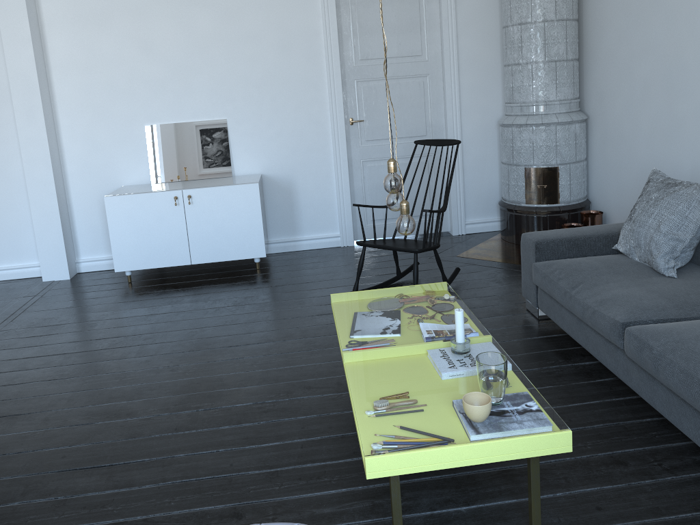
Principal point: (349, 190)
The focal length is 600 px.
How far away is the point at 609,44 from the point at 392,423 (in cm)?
721

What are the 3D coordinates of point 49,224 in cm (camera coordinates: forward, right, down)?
(504, -251, 28)

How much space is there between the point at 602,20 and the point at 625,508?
3743 mm

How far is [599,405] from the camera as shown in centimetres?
258

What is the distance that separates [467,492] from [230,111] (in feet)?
12.7

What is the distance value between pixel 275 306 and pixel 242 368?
92 cm

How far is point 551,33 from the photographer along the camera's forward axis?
15.6ft

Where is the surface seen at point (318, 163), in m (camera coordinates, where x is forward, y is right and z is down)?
(5.39, -0.28, -0.25)

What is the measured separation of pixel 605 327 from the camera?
8.60 ft

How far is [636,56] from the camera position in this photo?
4.26 m

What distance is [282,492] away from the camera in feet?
7.14

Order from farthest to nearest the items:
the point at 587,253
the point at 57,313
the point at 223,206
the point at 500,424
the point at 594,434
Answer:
the point at 500,424 → the point at 223,206 → the point at 57,313 → the point at 587,253 → the point at 594,434

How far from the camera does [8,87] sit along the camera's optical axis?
198 inches

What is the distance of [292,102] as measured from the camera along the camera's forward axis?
17.3ft

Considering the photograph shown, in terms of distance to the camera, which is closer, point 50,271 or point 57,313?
point 57,313

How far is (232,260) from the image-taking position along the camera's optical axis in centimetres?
532

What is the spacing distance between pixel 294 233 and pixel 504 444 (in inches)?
153

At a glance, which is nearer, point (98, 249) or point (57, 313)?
point (57, 313)

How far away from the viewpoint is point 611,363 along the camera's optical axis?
267 cm

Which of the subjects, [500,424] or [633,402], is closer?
[633,402]

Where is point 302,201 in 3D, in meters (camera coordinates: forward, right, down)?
(5.42, -0.43, 0.10)

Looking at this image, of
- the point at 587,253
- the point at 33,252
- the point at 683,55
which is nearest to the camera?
the point at 587,253

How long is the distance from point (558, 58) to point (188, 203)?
3.16 metres
